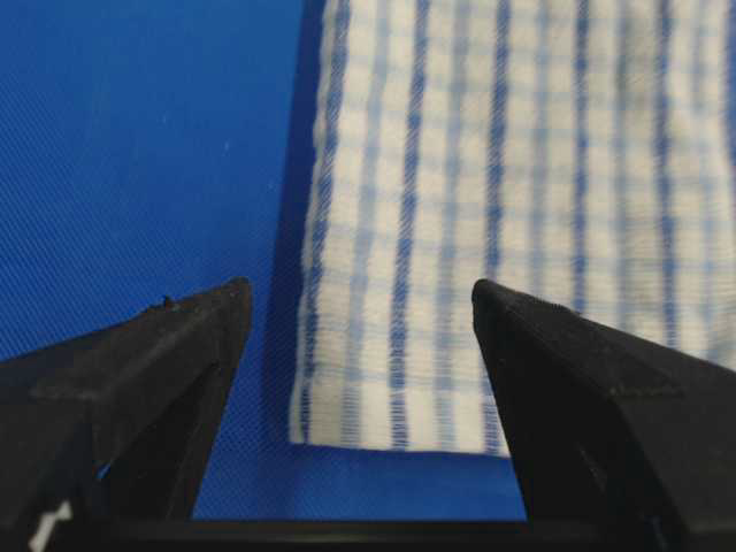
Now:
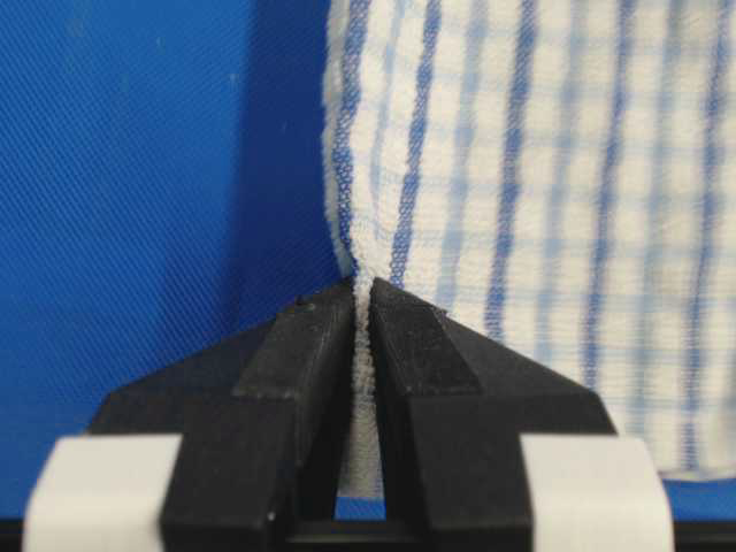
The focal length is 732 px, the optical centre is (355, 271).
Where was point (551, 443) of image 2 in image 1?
moved
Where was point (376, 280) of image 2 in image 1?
moved
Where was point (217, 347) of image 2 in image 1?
on the gripper
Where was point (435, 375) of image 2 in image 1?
on the gripper
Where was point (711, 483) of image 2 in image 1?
hidden
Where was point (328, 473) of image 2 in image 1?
on the gripper
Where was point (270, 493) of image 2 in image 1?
on the gripper
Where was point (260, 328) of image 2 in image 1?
on the gripper
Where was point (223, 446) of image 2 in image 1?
on the gripper
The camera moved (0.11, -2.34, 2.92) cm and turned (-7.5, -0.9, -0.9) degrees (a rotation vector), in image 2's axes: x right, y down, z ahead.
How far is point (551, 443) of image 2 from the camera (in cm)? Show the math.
In image 1: it moved, so can't triangulate
Estimated depth ~ 7.9 cm
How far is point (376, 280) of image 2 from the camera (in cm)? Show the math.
In image 1: it moved, so can't triangulate
Estimated depth ~ 15.6 cm
